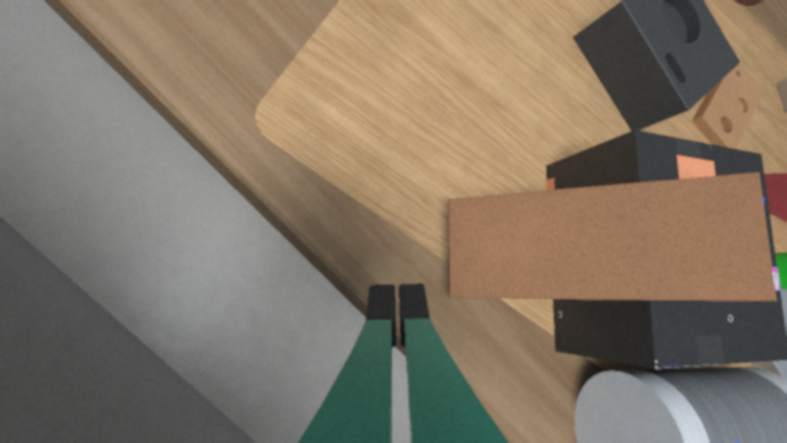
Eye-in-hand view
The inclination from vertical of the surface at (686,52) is 90°.
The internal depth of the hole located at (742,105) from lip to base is 0.3 centimetres.
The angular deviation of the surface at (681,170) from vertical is 90°.
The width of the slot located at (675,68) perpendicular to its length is 0.8 centimetres.
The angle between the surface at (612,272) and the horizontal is 46°.
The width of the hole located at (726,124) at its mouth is 1.3 centimetres.
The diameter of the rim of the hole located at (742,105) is 1.2 centimetres.
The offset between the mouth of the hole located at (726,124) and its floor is 0.6 centimetres.
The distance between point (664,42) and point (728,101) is 10.9 centimetres.
